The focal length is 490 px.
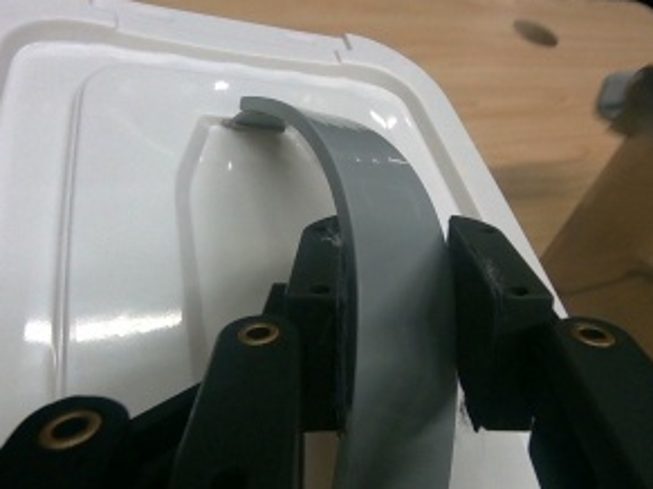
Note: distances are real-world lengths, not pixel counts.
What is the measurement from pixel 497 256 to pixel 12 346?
102 mm

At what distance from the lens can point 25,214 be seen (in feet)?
0.437

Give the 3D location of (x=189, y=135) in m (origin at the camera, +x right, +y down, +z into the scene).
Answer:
(-0.048, -0.038, 0.174)

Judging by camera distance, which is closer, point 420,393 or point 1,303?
point 420,393

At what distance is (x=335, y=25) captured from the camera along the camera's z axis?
0.404 m

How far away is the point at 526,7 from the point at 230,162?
0.477 metres

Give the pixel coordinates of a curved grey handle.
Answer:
(382,187)

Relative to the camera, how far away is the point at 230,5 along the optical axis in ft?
1.277

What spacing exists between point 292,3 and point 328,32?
46mm

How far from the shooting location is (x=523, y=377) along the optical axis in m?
0.074

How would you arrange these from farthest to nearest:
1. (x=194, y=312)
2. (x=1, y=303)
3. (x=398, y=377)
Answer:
(x=194, y=312), (x=1, y=303), (x=398, y=377)

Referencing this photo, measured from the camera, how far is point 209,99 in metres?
0.186

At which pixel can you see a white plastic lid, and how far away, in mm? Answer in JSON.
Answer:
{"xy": [21, 198], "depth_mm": 137}

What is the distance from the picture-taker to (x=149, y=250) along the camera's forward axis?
0.140 metres

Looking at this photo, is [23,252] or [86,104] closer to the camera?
[23,252]

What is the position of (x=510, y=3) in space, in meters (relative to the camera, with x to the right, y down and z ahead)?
(0.198, -0.260, 0.510)

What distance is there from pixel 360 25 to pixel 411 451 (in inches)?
15.78

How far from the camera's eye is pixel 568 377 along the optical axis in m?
0.060

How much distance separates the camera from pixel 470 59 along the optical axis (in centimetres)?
41.7
